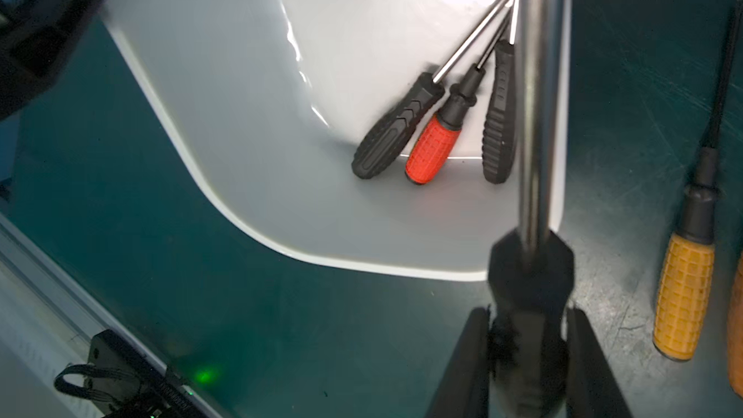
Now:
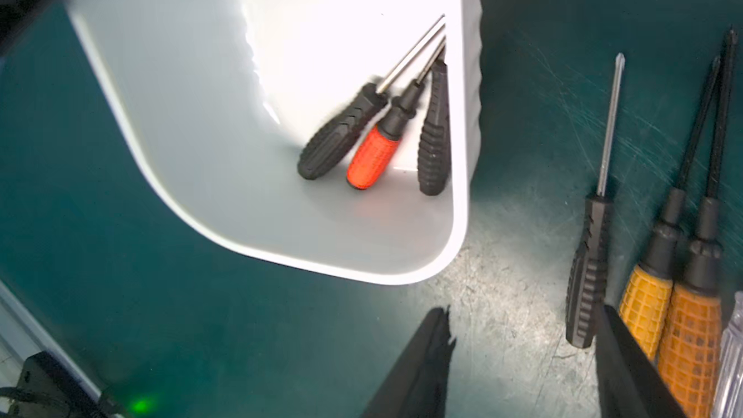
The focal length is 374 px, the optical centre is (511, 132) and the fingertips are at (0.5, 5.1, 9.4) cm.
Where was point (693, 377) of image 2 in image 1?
out of view
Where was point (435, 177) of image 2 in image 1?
[502, 164]
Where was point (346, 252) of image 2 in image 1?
[405, 249]
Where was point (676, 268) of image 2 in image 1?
[740, 235]
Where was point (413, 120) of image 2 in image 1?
[475, 107]
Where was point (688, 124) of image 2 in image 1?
out of view
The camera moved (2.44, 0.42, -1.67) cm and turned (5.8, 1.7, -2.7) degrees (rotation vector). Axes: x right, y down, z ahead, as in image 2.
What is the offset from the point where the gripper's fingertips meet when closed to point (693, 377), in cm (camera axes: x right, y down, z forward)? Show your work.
Same point in image 1: out of view, so can't triangulate
Estimated depth ≈ 17.0 cm
Right of the camera ≈ 8.3 cm
Down from the camera ≈ 10.4 cm
From the fingertips = (right, down, depth) − fingertips = (8.3, 10.4, 17.0) − (0.5, 5.1, 9.4) = (7.8, 5.3, 7.6) cm
Between the fingers? no
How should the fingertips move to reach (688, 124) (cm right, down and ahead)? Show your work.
Same point in image 1: out of view, so can't triangulate
Estimated depth ≈ 19.2 cm
Right of the camera = (x − centre x) × depth / focal length = (688 − 511) × 19.2 / 374 = 9.1 cm
Down from the camera = (y − centre y) × depth / focal length = (124 − 132) × 19.2 / 374 = -0.4 cm
From the fingertips = (right, down, depth) − fingertips = (9.1, -0.4, 19.2) − (0.5, 5.1, 9.4) = (8.6, -5.5, 9.8) cm
Between the fingers? no
